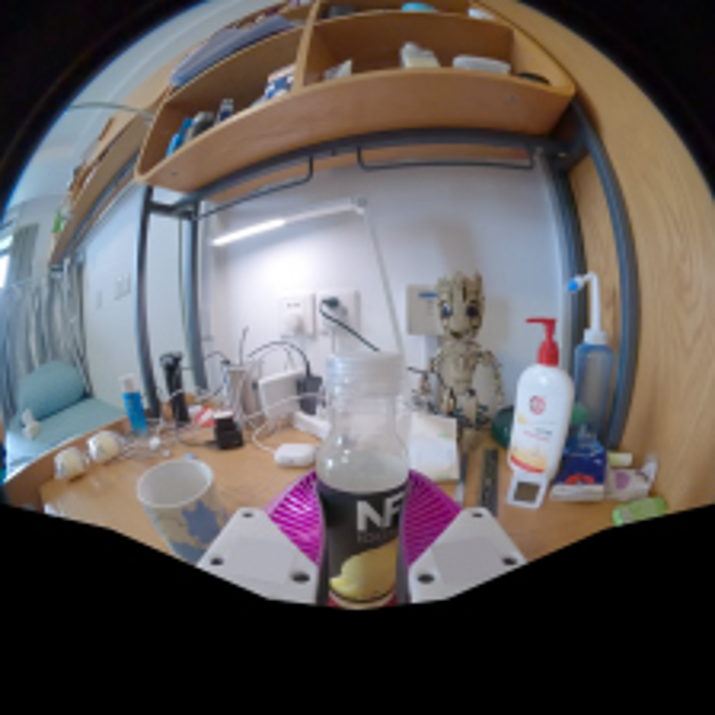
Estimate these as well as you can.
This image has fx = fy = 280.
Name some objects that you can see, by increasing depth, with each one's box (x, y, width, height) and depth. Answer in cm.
- white mug: [137, 460, 90, 102]; 21.6 cm
- white pump bottle: [508, 319, 67, 189]; 26.0 cm
- small blue bottle: [121, 373, 26, 61]; 38.7 cm
- white power strip: [290, 412, 39, 28]; 48.5 cm

